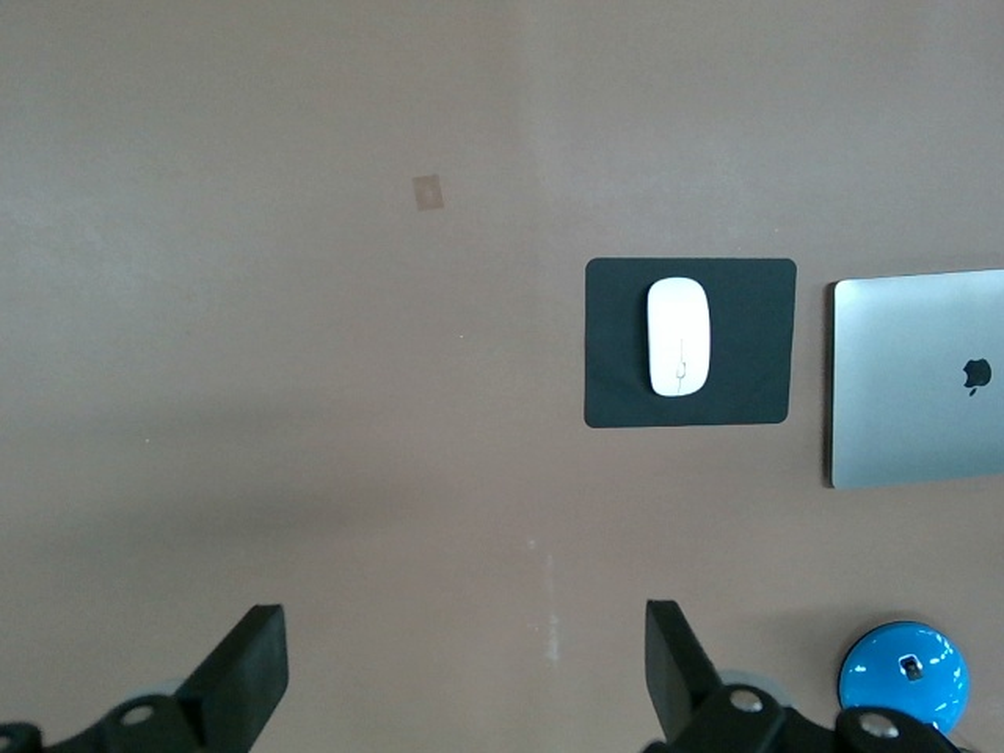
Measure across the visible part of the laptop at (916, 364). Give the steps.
Actual size: about 20.9 cm
Edges: (916, 276), (916, 480)
Size in pixels = 480 - 276 = 204 px
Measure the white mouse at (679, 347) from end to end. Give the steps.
Actual size: about 11.2 cm
Edges: (679, 278), (679, 396)
Size in pixels = 396 - 278 = 118 px
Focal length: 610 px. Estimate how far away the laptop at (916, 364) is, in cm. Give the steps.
Distance from the camera = focal length * actual size / size in pixels = 610 * 20.9 / 204 = 62.5 cm
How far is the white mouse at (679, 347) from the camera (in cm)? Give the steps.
Distance from the camera = focal length * actual size / size in pixels = 610 * 11.2 / 118 = 57.9 cm
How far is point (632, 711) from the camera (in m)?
0.646
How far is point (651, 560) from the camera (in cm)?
62.1
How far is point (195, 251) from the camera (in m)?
0.542
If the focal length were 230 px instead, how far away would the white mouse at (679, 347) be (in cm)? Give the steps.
Distance from the camera = focal length * actual size / size in pixels = 230 * 11.2 / 118 = 21.8 cm
